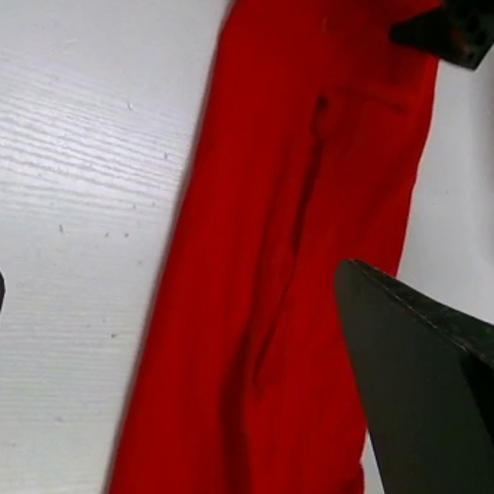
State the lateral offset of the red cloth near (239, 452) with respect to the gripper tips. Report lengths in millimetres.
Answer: It's 41 millimetres to the right.
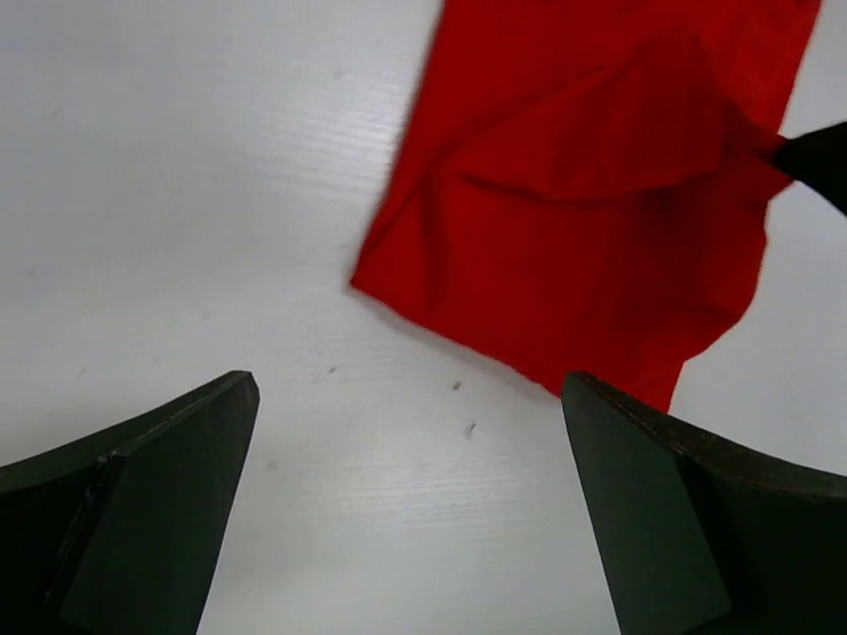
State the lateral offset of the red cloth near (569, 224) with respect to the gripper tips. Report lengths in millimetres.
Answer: It's 87 millimetres to the right.
